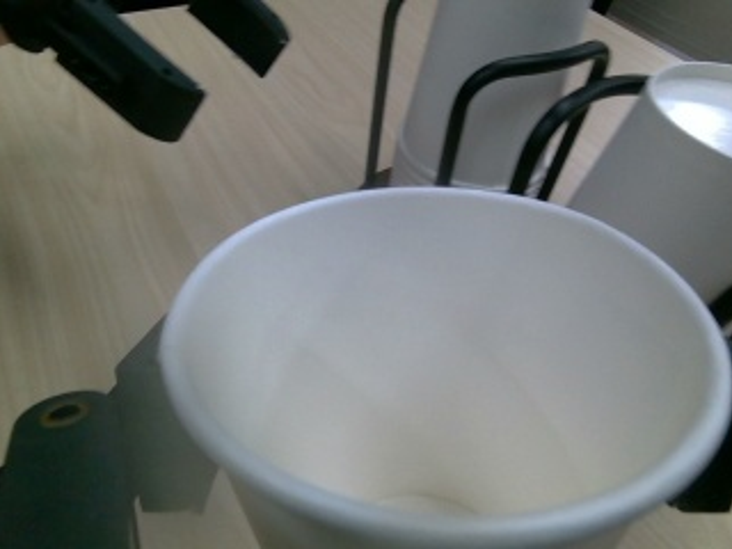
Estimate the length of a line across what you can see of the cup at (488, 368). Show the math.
Actual size ≈ 6.9 cm
Edge pixels: (161, 368), (730, 368)
Apparent size = 730 − 161 = 569 px
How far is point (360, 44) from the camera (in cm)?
44.0
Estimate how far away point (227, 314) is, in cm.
7.8
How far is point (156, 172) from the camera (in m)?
0.309
